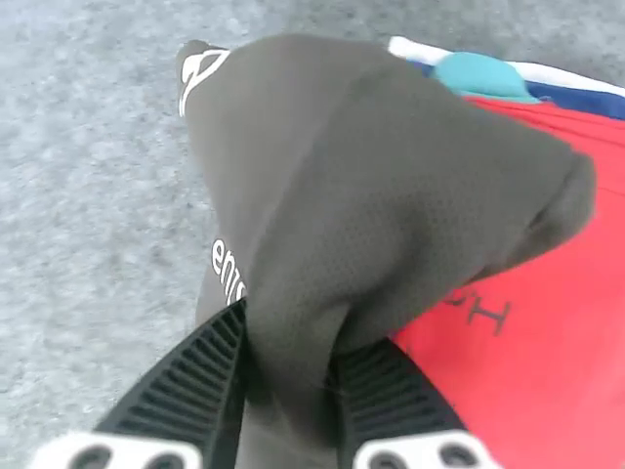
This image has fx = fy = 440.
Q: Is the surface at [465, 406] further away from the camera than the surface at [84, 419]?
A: Nope
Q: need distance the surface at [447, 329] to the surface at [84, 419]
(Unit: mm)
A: 235
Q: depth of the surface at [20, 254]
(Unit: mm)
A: 279
